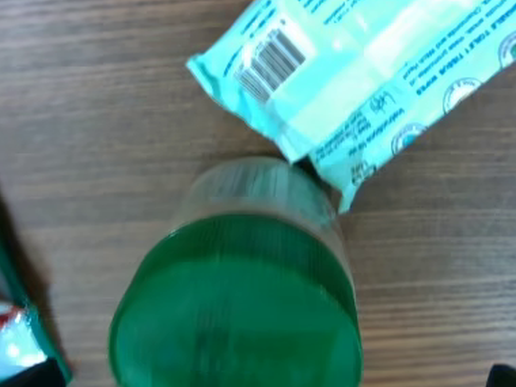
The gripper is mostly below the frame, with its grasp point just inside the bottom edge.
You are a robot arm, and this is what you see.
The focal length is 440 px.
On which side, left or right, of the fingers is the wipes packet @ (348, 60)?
right
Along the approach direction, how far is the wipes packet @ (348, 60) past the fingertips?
0.067 metres
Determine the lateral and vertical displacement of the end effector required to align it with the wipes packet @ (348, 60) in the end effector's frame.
0.022 metres to the right, then 0.061 metres up
